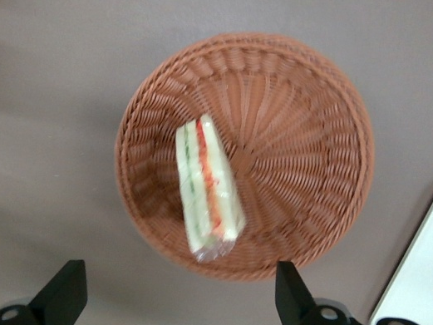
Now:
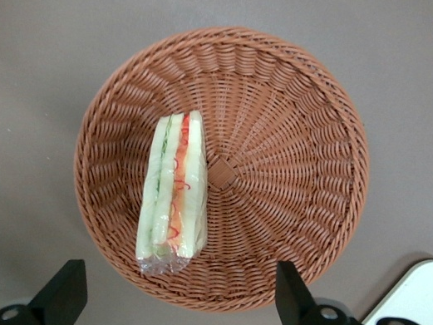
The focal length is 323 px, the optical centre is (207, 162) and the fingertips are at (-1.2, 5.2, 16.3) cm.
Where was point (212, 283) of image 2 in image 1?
[260, 255]
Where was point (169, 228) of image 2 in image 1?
[211, 220]
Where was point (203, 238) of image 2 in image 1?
[242, 219]
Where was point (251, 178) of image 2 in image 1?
[269, 157]
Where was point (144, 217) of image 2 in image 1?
[188, 217]
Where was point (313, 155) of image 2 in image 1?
[318, 122]
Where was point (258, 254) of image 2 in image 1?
[294, 220]
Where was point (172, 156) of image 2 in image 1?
[196, 160]
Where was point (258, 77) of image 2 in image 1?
[250, 70]
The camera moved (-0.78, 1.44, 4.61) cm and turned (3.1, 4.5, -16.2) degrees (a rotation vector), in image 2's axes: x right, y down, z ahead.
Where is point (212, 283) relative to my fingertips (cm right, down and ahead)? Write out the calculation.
Same point in image 1: (260, 255)
Lens distortion: small
Without the rotation = (260, 255) rotated by (-3.1, -4.5, 16.2) degrees = (205, 281)
Disparity in x = 205 - 212 = -7 px, too small to triangulate
Depth by eye ≈ 36.5 cm
Right of the camera = (x - centre x) * depth / focal length = (212 - 207) * 36.5 / 323 = 0.6 cm
Down from the camera = (y - centre y) * depth / focal length = (283 - 162) * 36.5 / 323 = 13.7 cm
Offset = (right, down, depth) - fingertips = (0.6, 13.7, 36.5) - (-1.2, 5.2, 16.3) = (1.8, 8.5, 20.2) cm
Between the fingers? no
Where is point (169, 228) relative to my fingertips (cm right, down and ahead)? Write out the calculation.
Same point in image 1: (211, 220)
Lens distortion: small
Without the rotation = (211, 220) rotated by (-3.1, -4.5, 16.2) degrees = (167, 233)
Disparity in y = 233 - 228 = 5 px, too small to triangulate
Depth by eye ≈ 26.4 cm
Right of the camera = (x - centre x) * depth / focal length = (169 - 207) * 26.4 / 323 = -3.1 cm
Down from the camera = (y - centre y) * depth / focal length = (228 - 162) * 26.4 / 323 = 5.4 cm
Offset = (right, down, depth) - fingertips = (-3.1, 5.4, 26.4) - (-1.2, 5.2, 16.3) = (-1.9, 0.2, 10.1) cm
Between the fingers? no
